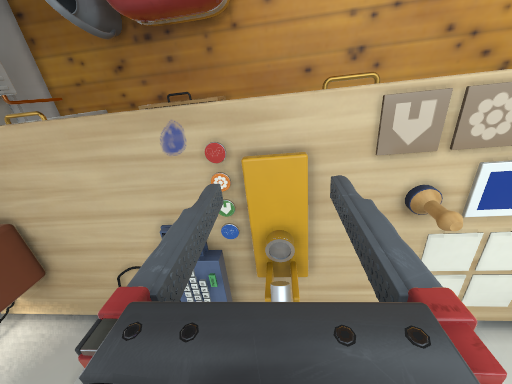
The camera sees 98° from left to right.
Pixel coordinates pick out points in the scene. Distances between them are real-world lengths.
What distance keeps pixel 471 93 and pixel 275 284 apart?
15.25 inches

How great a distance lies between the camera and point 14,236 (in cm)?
49.7

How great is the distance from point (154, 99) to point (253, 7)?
0.611 m

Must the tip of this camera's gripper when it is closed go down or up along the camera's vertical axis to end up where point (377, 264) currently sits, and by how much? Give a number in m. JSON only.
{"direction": "down", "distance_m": 0.029}

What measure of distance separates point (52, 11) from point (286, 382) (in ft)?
5.086

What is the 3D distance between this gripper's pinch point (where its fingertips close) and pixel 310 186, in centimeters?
24.6

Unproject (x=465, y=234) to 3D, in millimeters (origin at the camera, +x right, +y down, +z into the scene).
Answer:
(387, 79, 410)

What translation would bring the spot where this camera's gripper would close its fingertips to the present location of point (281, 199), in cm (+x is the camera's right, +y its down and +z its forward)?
(3.1, 1.5, 22.5)

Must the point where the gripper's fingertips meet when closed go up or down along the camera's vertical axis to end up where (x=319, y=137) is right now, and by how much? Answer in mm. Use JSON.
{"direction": "up", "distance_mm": 87}

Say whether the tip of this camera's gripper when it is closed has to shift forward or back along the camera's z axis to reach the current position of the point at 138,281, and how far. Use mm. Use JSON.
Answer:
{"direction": "back", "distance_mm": 82}

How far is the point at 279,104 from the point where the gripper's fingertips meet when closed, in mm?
222

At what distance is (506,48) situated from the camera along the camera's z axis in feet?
2.953

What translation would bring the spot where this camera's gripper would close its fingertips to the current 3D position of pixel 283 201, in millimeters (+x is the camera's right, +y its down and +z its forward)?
(35, 18, 227)

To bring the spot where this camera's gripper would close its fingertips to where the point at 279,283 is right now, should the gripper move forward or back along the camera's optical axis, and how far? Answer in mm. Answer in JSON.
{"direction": "forward", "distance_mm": 169}

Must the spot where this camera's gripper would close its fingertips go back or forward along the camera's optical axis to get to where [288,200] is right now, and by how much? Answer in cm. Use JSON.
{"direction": "forward", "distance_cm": 22.5}

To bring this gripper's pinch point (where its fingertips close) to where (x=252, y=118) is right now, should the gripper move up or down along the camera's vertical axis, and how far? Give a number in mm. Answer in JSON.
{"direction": "up", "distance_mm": 116}

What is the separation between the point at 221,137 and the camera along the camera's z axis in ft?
1.227

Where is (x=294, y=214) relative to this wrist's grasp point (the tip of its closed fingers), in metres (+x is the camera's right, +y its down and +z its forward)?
(0.056, 0.043, 0.236)

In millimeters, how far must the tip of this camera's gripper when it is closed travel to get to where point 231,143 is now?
231

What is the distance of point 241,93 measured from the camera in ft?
3.482
